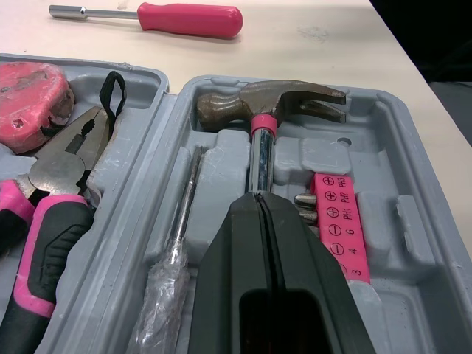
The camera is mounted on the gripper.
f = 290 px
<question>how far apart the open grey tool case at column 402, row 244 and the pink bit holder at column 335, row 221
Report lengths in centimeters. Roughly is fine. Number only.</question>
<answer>3</answer>
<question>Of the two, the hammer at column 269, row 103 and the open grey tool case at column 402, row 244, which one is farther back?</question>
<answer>hammer</answer>
